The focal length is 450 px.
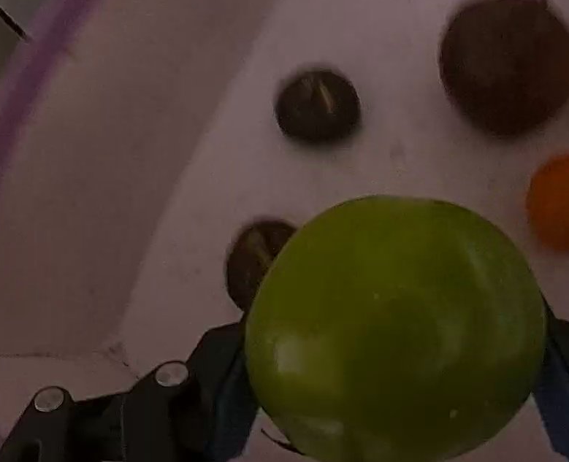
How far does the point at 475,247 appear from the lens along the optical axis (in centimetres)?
7.9

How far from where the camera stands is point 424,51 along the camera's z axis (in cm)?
21.4

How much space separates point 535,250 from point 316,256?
5.71 inches

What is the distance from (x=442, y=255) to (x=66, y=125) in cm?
14.1

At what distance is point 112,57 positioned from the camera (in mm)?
160

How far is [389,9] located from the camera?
0.734 feet

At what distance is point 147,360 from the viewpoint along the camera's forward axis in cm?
21.6

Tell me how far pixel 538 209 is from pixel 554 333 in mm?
92

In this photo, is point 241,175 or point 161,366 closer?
point 161,366

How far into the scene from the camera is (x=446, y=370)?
0.07 meters

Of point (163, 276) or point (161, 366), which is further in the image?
point (163, 276)

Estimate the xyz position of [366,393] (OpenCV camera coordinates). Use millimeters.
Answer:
(13, 28, 73)

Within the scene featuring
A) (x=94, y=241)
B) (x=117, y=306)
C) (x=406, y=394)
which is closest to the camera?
(x=406, y=394)

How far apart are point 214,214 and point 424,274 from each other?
0.16 metres

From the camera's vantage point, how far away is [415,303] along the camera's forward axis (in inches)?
2.88

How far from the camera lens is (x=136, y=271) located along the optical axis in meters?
0.22

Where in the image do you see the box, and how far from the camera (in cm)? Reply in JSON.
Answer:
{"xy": [198, 74], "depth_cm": 21.2}

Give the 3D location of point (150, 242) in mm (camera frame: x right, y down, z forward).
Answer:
(-70, 7, 226)
